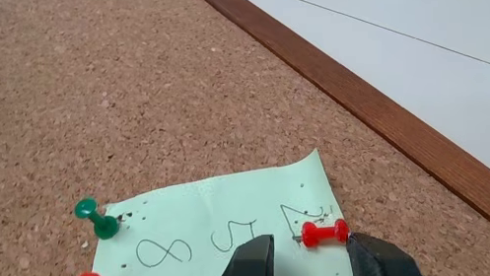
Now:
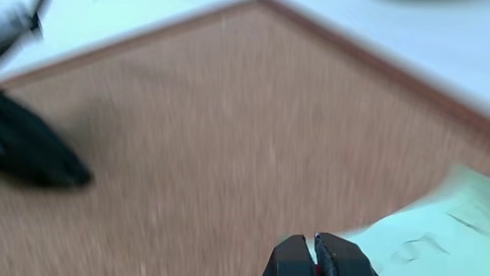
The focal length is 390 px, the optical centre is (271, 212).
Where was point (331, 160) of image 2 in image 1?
[169, 109]
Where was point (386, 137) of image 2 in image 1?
[231, 88]
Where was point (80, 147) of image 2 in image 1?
out of view
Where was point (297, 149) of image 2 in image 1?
[133, 97]
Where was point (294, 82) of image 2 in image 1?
[142, 24]
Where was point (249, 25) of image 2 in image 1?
out of view
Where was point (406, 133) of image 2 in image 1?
[251, 85]
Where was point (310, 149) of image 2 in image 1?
[147, 97]
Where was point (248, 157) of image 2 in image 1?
[77, 103]
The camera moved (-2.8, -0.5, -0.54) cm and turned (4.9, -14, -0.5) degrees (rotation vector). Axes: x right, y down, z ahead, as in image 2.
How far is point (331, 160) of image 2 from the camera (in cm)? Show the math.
In image 1: (169, 109)
Lens distortion: small
Without the rotation = (169, 109) rotated by (-4.9, 14, 0.5) degrees = (268, 146)
Disparity in x = 268 - 331 = -63 px
Pixels from centre = 268 - 271 = -3 px
Depth = (focal length · move right - pixels from centre · move ahead) / disparity = (390 · (-2.8) - (-3) · (-0.54)) / (-63) = (-1092 - 1.62) / (-63) = -1093.62 / (-63) = 17.4 cm
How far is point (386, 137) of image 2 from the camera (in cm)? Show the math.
In image 1: (231, 88)
Lens distortion: small
Without the rotation = (231, 88) rotated by (-4.9, 14, 0.5) degrees = (328, 124)
Disparity in x = 328 - 386 = -58 px
Pixels from centre = 328 - 271 = 57 px
Depth = (focal length · move right - pixels from centre · move ahead) / disparity = (390 · (-2.8) - 57 · (-0.54)) / (-58) = (-1092 - (-30.78)) / (-58) = -1061.22 / (-58) = 18.3 cm
